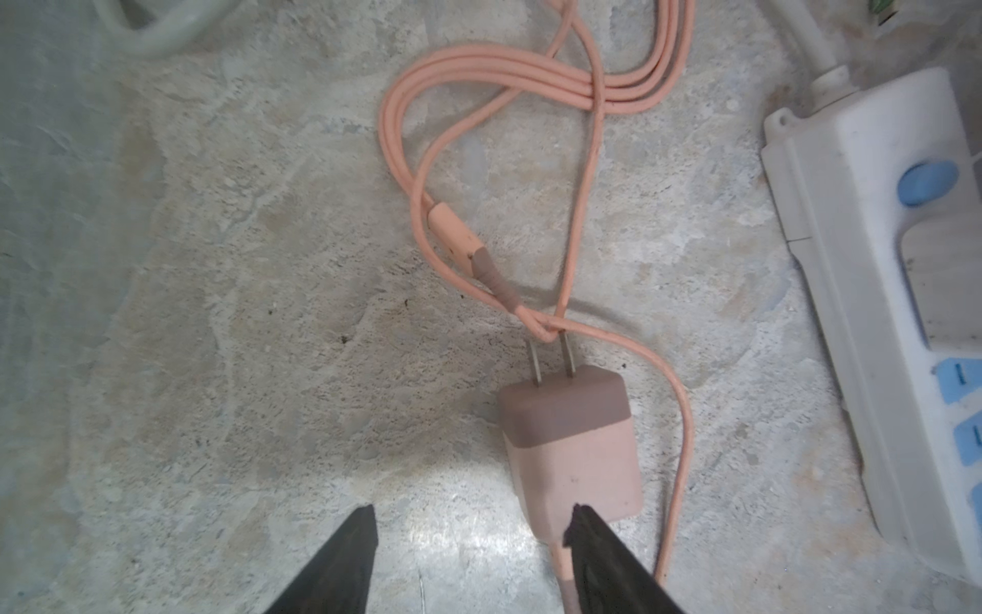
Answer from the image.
If this photo were printed as a transparency, would the white power strip appear on the left or right when viewed face-down?
left
To carry the brown plug adapter over to the white power strip, should the arm head toward the right side of the frame?
yes
Working up from the photo's lower edge, would the white power strip be met sooner than the brown plug adapter?
no
